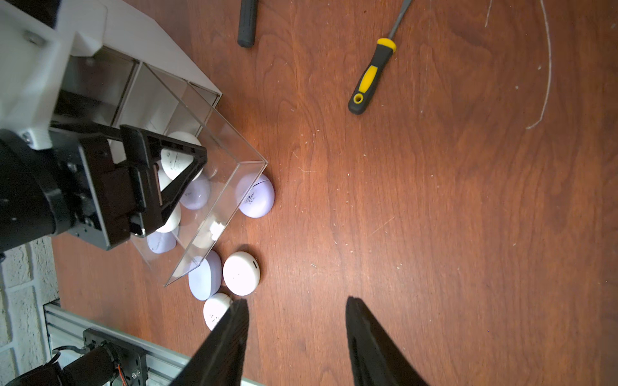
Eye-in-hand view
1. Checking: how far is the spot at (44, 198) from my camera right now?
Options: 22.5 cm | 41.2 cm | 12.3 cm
12.3 cm
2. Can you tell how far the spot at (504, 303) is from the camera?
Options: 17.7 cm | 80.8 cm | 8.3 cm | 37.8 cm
17.7 cm
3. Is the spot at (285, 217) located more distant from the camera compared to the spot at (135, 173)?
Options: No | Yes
Yes
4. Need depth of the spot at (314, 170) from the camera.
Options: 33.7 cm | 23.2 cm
23.2 cm
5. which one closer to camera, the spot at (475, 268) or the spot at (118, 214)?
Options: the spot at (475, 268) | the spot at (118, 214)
the spot at (118, 214)
